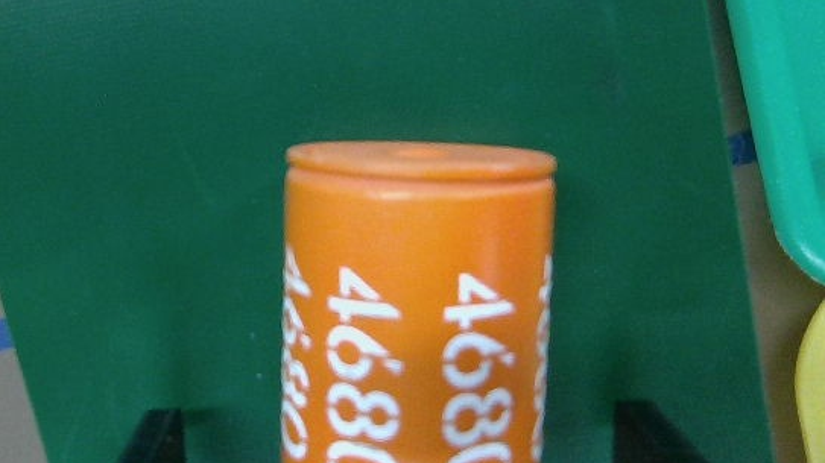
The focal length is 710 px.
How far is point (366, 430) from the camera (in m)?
0.11
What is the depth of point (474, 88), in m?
0.14
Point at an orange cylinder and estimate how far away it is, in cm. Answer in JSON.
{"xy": [418, 242], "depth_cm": 10.4}
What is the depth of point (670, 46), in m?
0.14
